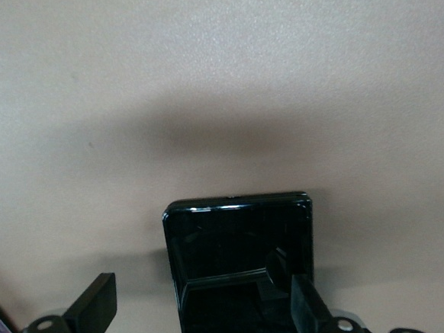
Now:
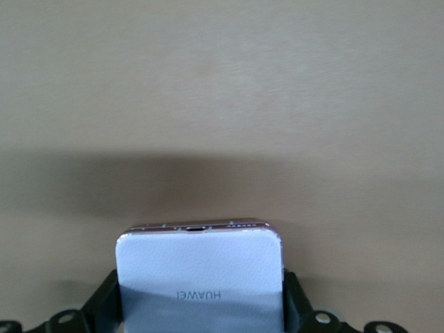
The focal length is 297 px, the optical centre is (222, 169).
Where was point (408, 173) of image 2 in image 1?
[63, 184]
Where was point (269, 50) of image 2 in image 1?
out of view
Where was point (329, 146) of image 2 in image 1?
out of view
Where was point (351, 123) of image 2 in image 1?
out of view
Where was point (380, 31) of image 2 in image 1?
out of view
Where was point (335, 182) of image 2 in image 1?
[9, 212]
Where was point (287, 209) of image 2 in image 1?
out of view
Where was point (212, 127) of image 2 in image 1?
out of view
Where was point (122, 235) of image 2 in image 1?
moved
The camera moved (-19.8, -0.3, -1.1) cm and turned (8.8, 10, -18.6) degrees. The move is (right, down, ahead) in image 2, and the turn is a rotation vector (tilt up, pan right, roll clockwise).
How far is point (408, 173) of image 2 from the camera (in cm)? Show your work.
Match in image 1: (63, 184)
Lens distortion: small
Corrected for the turn = (63, 184) rotated by (-8.8, -10, 18.6) degrees = (-16, 167)
Parallax in x = -16 − 408 = -424 px
Pixels from centre = -16 − 222 = -238 px
Depth = (focal length × move right − pixels from centre × move ahead) / parallax = (297 × (-19.8) − (-238) × (-1.1)) / (-424) = (-5880.6 − 261.8) / (-424) = -6142.4 / (-424) = 14.5 cm
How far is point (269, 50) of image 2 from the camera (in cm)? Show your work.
Match in image 1: out of view, so can't triangulate
Depth by eye ≈ 13.2 cm
